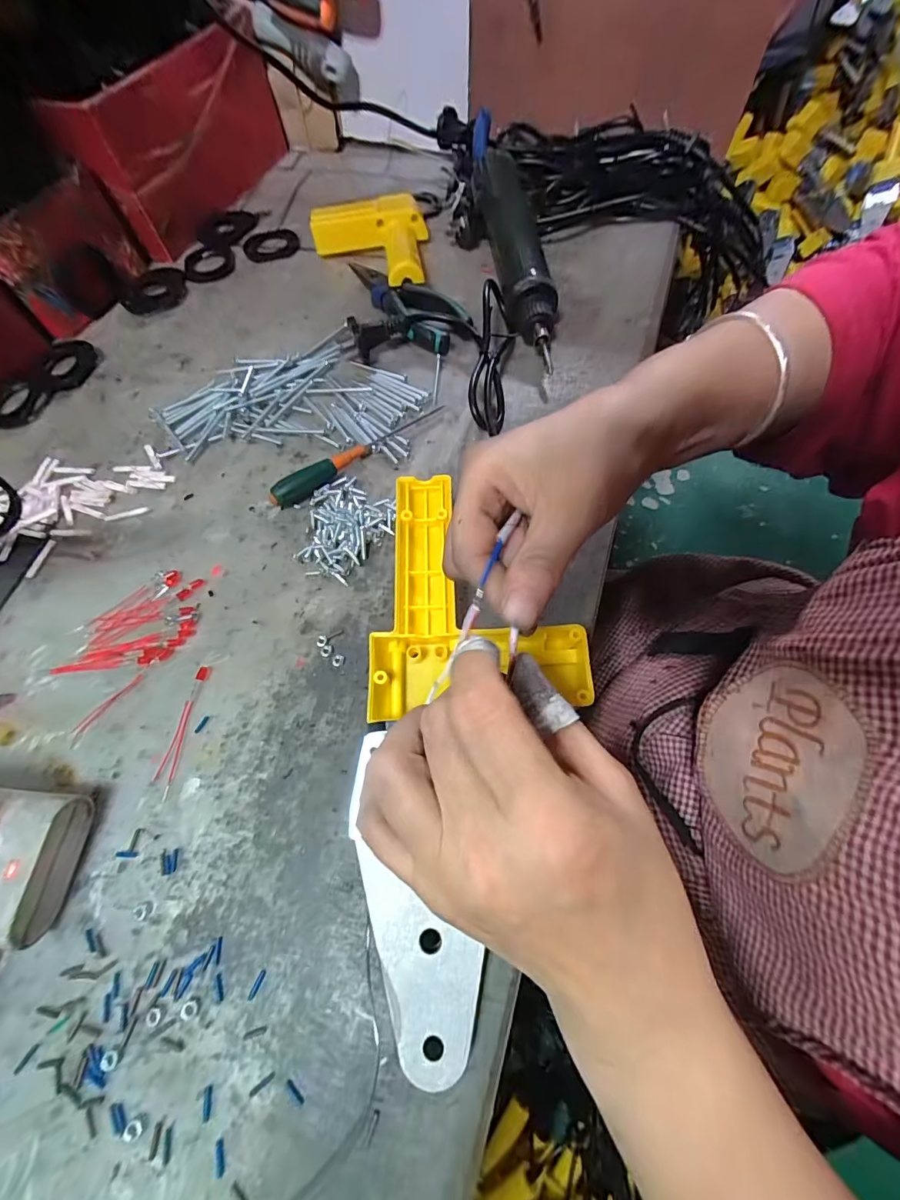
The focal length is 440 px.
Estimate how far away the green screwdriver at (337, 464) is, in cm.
32.7
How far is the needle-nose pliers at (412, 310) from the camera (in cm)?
40.6
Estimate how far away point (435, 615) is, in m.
0.237
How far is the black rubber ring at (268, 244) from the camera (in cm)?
48.3
